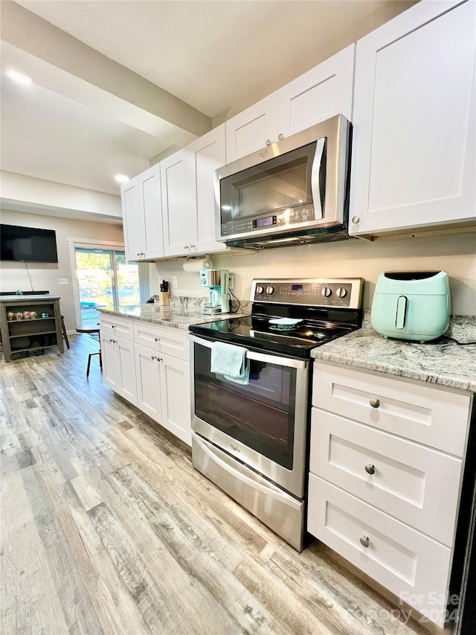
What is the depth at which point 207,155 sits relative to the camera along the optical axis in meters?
1.81

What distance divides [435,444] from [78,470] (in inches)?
76.0

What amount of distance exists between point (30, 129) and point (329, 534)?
397 cm

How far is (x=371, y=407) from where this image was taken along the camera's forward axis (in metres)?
0.89

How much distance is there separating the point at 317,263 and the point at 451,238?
25.6 inches

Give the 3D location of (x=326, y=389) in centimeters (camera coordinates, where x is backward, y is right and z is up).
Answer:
(-99, 34, -28)

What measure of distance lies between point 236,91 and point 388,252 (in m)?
1.69

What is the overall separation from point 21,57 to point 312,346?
221 centimetres

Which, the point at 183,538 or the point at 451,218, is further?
the point at 183,538

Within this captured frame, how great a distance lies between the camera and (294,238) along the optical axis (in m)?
1.48

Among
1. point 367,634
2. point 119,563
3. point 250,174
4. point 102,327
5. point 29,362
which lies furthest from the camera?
point 29,362

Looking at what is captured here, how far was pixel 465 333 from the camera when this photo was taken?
44.0 inches

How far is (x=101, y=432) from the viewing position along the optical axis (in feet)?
6.77

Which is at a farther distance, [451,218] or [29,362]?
[29,362]

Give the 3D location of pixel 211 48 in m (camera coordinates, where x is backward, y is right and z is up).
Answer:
(-1.56, -0.16, 1.63)

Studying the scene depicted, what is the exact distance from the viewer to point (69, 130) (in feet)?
8.46

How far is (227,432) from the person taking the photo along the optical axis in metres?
1.38

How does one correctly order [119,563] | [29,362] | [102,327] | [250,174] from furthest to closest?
[29,362] → [102,327] → [250,174] → [119,563]

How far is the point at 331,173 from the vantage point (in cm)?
114

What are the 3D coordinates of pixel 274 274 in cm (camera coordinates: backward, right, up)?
(-186, 26, 31)

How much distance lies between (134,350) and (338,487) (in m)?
1.70

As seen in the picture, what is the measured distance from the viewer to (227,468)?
138cm

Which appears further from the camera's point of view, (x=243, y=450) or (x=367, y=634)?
(x=243, y=450)
